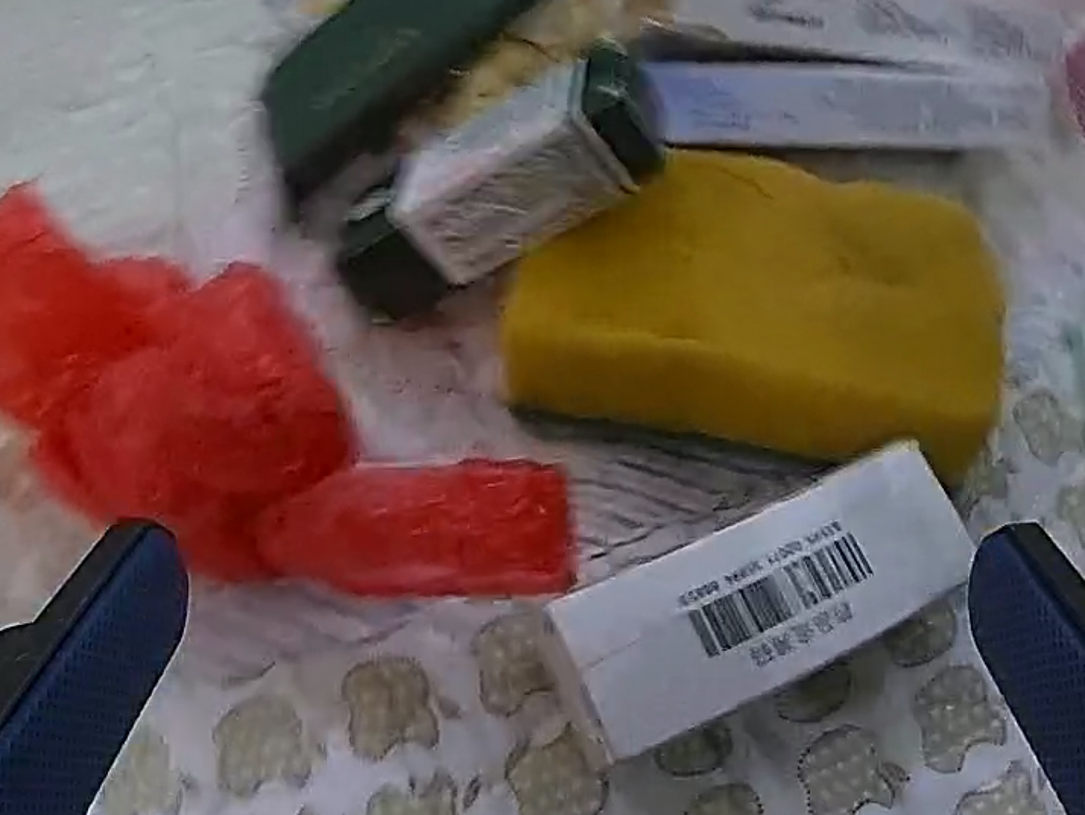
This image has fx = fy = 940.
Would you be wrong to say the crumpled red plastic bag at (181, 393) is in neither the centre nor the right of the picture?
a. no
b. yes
a.
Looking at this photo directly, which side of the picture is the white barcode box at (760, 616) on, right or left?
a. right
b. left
a.
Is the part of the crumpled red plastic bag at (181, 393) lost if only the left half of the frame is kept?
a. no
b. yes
a.
